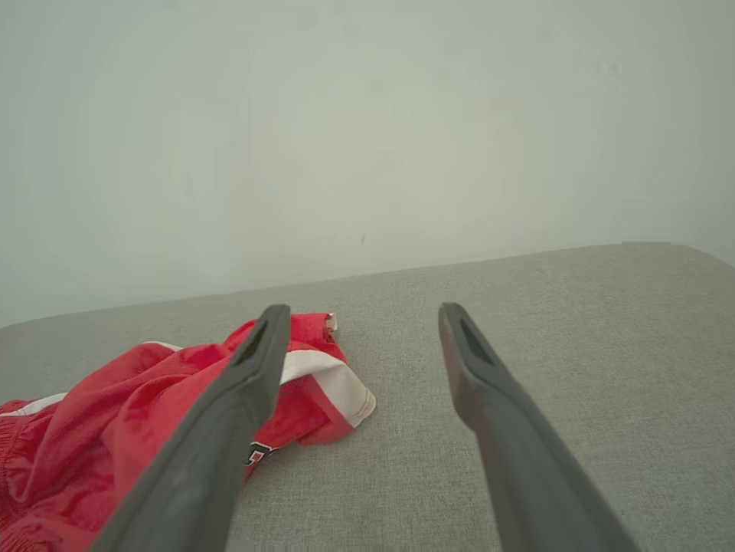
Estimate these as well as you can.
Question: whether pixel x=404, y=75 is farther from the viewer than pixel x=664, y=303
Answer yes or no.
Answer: Yes

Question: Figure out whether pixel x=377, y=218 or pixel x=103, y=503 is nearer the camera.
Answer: pixel x=103, y=503

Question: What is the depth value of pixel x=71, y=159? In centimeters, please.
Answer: 59.7

